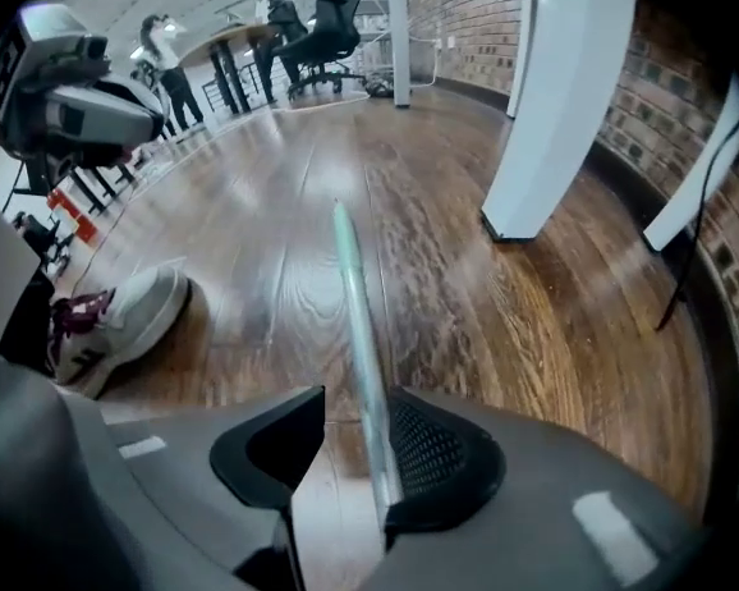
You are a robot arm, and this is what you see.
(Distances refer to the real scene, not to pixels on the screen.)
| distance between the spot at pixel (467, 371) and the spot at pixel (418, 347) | 4.1 centimetres |
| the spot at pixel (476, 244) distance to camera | 18.7 centimetres |
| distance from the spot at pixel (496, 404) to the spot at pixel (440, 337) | 6.6 centimetres |
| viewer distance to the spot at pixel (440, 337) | 14.3 centimetres |
